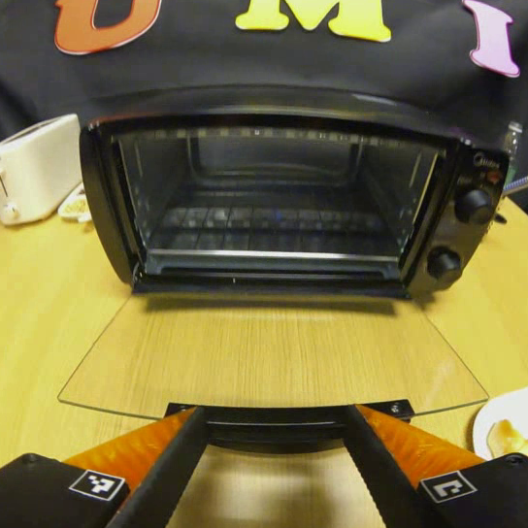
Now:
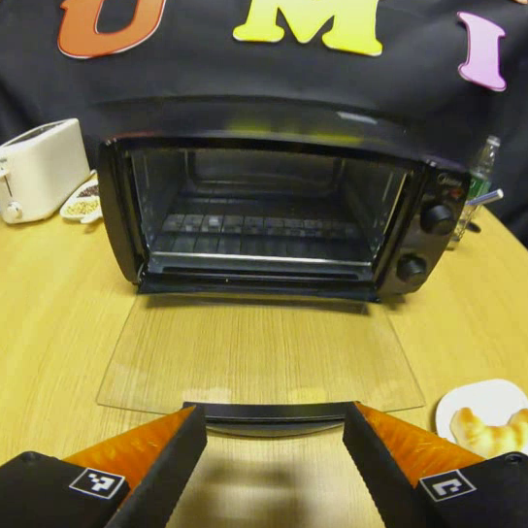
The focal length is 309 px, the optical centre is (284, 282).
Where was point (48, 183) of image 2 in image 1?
[44, 182]
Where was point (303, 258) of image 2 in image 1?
[320, 254]
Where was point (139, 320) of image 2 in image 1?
[137, 325]
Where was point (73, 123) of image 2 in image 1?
[70, 119]
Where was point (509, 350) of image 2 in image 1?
out of view
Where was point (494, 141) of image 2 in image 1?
[516, 127]
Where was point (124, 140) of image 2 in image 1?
[109, 123]
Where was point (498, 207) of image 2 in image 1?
[521, 197]
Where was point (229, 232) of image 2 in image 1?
[237, 226]
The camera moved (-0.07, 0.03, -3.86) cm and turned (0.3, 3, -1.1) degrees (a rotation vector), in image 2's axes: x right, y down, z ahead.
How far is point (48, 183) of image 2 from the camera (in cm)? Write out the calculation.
Same point in image 1: (44, 182)
Lens distortion: too large to triangulate
Depth by eye ~ 37.4 cm
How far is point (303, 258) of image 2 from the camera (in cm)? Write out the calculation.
Same point in image 1: (320, 254)
Lens distortion: small
Without the rotation = (320, 254) rotated by (-0.3, -3, 1.1) degrees = (304, 256)
Parallax in y = 256 - 258 = -2 px, too small to triangulate
Depth by eye ~ 32.6 cm
